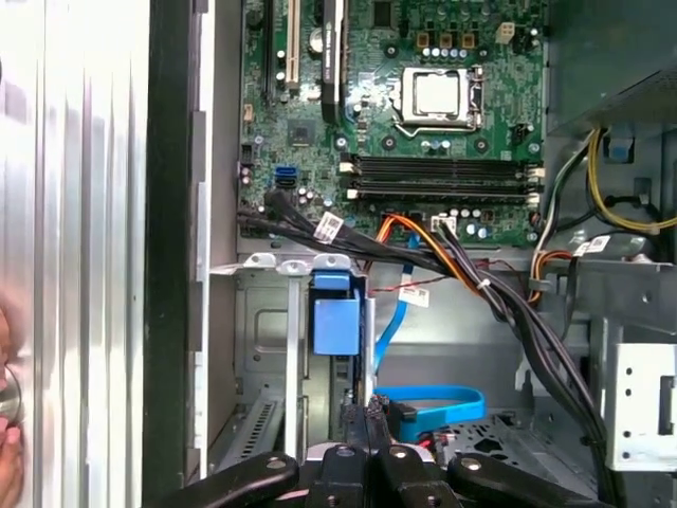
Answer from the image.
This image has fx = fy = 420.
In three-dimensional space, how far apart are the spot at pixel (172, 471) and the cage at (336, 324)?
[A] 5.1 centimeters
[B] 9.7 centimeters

[B]

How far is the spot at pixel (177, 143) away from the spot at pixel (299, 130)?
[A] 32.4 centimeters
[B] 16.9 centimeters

[B]

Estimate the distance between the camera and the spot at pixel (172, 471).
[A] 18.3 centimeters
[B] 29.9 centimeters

[A]

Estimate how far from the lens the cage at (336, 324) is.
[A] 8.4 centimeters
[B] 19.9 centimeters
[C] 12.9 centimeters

[B]

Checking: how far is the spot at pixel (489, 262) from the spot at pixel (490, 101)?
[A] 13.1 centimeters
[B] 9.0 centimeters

[A]

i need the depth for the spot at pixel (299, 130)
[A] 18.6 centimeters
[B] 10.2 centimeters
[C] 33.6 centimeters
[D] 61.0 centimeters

[C]

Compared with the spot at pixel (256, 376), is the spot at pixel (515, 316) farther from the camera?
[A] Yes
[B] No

[B]

